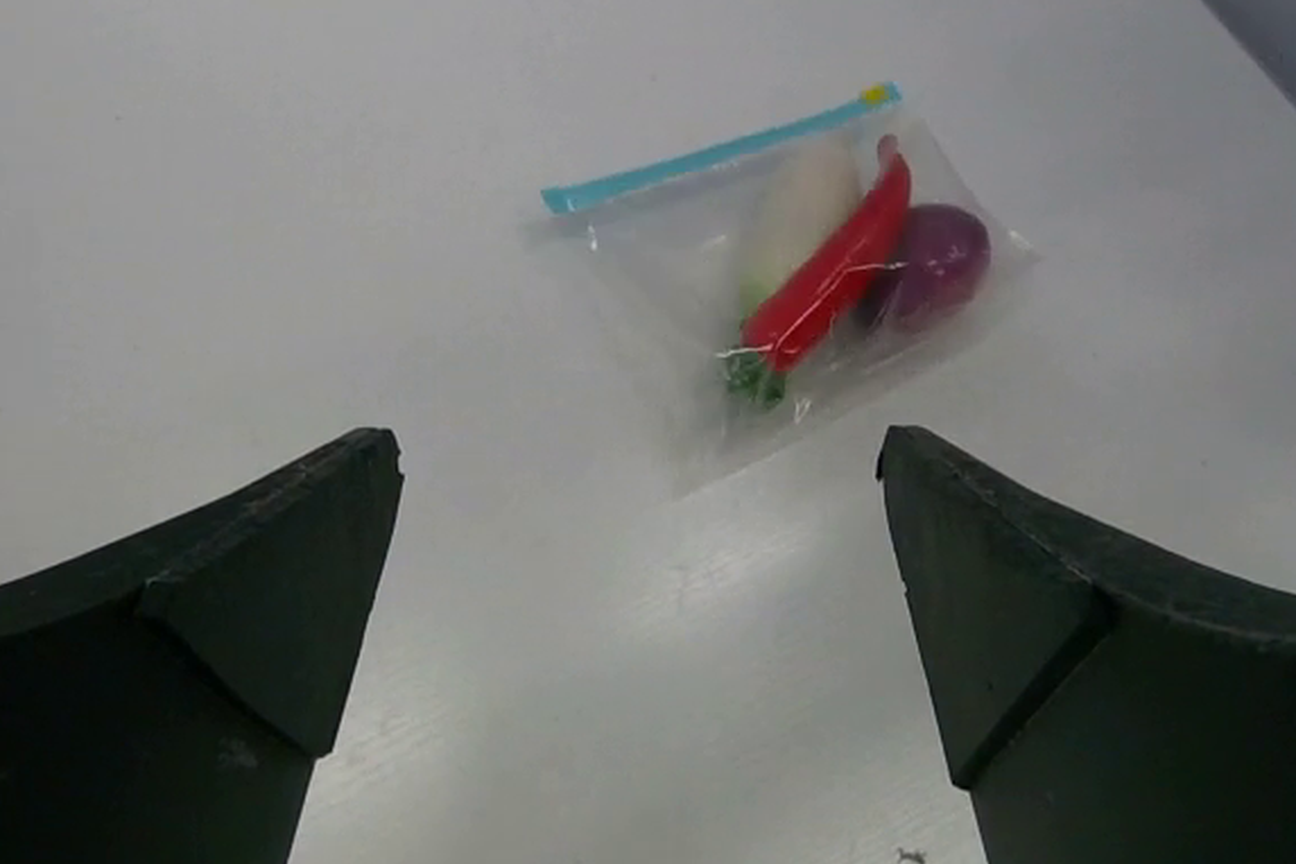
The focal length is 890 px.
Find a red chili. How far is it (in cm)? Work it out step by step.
Position in the image: (795, 317)
Opposite edges: (810, 260), (861, 298)
Size in pixels = √((861 − 810)² + (298 − 260)²) = 64 px
Real size ≈ 3.4 cm
Depth = focal length × real size / size in pixels = 890 × 3.4 / 64 = 47.3 cm
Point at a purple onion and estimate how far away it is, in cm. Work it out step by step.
Position in the image: (942, 256)
Opposite edges: (900, 328), (964, 211)
Size in pixels = √((964 − 900)² + (328 − 211)²) = 133 px
Real size ≈ 7.8 cm
Depth = focal length × real size / size in pixels = 890 × 7.8 / 133 = 52.2 cm
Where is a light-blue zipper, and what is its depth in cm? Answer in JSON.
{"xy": [580, 197], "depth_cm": 50.2}
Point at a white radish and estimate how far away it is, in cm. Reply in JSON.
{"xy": [815, 188], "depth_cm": 53.7}
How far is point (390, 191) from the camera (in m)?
0.482
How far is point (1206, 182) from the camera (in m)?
0.601
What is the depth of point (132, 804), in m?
0.078
